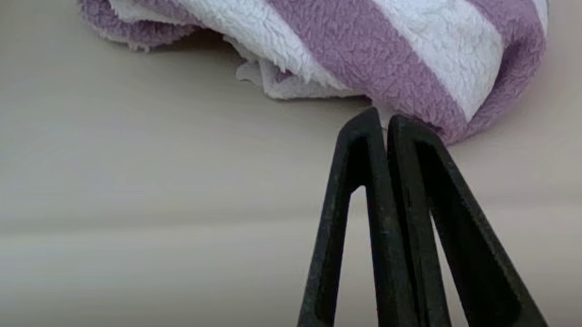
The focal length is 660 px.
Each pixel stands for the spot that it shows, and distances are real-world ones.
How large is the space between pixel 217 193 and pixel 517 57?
0.11m

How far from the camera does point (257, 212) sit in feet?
0.69

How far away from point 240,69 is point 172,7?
3.7 centimetres

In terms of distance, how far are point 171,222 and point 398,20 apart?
0.10 meters

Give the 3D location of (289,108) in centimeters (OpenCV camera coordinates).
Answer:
(0.0, -2.0, 24.2)

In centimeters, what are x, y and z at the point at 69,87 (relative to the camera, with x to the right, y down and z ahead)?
(-8.3, -2.9, 25.6)

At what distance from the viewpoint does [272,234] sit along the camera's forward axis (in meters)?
0.20

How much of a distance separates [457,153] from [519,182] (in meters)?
0.02

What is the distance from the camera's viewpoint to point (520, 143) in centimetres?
22.6

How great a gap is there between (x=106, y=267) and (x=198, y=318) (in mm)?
31

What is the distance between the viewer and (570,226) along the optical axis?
199 mm

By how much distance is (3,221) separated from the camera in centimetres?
21.3

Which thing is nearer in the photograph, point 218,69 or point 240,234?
point 240,234

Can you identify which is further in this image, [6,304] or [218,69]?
[218,69]

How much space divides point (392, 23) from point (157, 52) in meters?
0.10

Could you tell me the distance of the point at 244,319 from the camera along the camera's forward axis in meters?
0.20

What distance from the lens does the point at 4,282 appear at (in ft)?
0.66

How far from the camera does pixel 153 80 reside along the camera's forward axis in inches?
10.09

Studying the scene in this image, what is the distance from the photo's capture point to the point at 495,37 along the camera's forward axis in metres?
0.21

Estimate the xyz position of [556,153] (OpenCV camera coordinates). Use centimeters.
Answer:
(9.3, -0.4, 22.2)
